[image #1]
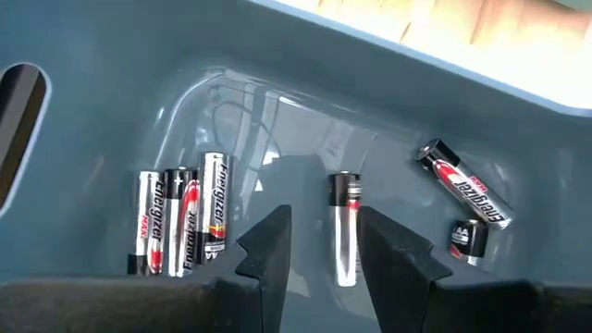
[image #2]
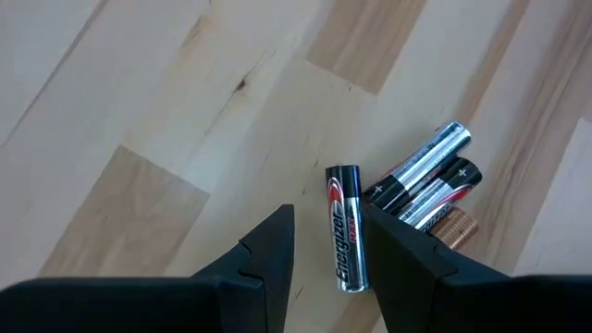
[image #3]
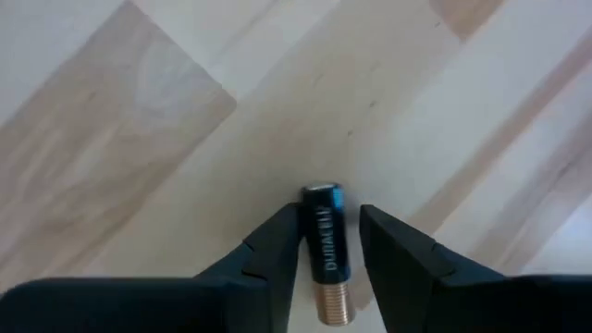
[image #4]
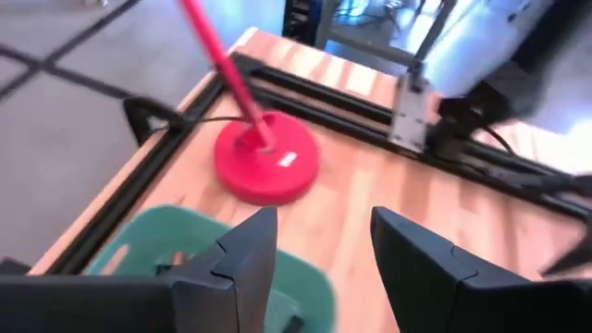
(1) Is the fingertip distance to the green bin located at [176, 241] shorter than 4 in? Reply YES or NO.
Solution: NO
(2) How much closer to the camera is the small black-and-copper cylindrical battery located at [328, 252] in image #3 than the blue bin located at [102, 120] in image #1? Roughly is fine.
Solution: 1 in
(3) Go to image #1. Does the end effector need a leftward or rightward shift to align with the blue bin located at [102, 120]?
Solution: Left
